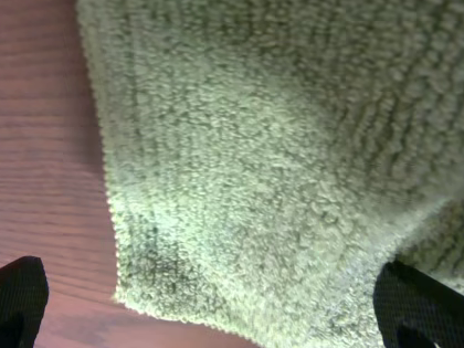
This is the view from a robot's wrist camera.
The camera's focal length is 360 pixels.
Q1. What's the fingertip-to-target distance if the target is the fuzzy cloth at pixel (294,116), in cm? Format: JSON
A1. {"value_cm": 5}

